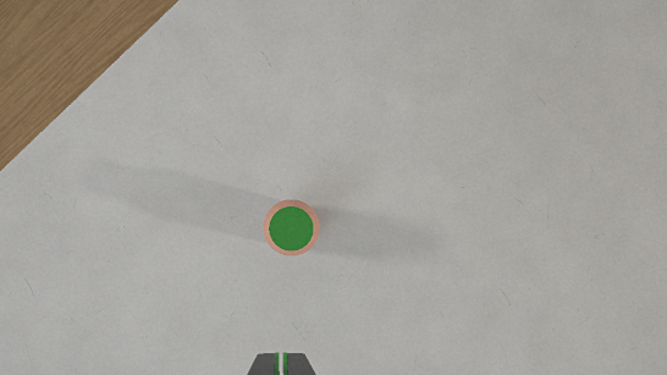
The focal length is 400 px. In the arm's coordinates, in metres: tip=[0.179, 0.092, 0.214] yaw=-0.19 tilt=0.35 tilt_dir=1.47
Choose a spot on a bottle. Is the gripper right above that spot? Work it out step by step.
Bottle: pixel (291, 227)
Going straight down, the gripper lands at: (289, 260)
Offset right in the picture ≈ 0.003 m
Offset up in the picture ≈ 0.034 m
Picture right, in the arm's axes = (cos(yaw), sin(yaw)) = (cos(-0.19), sin(-0.19)) = (0.982, -0.189)
Picture up, in the arm's axes = (-sin(yaw), cos(yaw)) = (0.189, 0.982)
Move = offset right · picture right + offset up · picture up = 0.003 · (0.982, -0.189) + 0.034 · (0.189, 0.982) = (0.009, 0.033) m
Goal = tip + move = (0.179, 0.092) + (0.009, 0.033) = (0.188, 0.125) m
Length of the move = √(0.009² + 0.033²) = 0.034 m
Lined up (within 0.02 m)? 0.034 ≥ 0.02, so no
